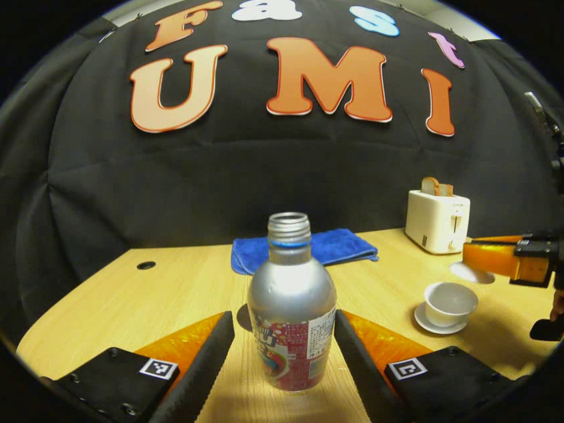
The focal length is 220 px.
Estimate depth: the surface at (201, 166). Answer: around 50.1 cm
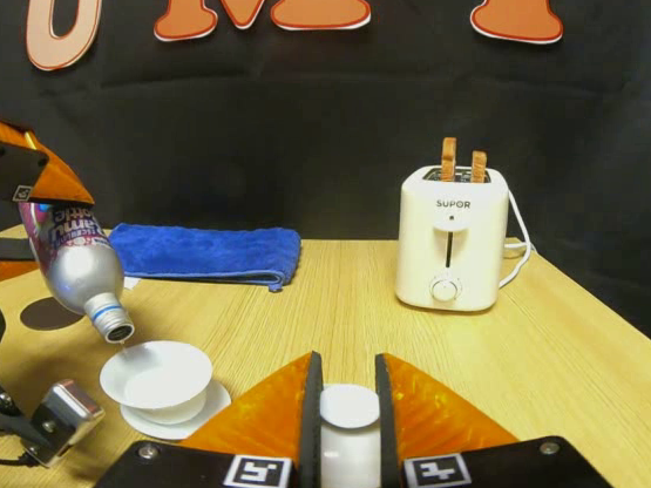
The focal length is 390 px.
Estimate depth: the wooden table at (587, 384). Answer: around 25.8 cm
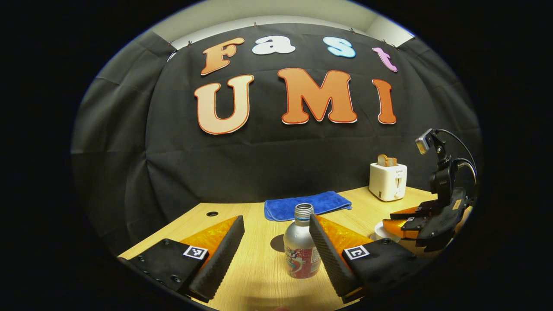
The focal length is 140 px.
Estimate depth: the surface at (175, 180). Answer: around 56.3 cm
